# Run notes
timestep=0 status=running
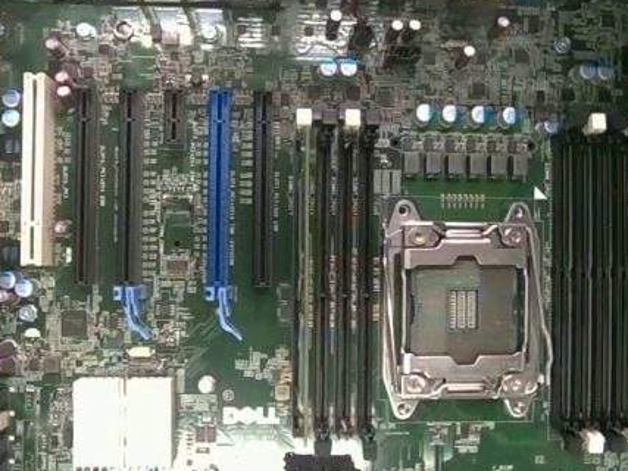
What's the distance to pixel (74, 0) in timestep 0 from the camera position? 272 millimeters
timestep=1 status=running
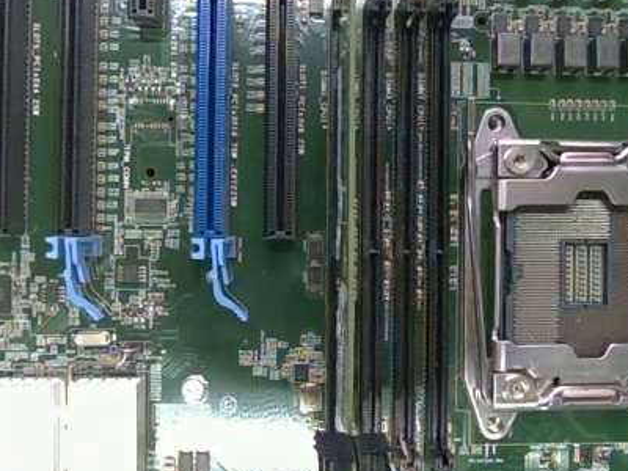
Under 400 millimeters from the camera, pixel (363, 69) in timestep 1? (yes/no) yes
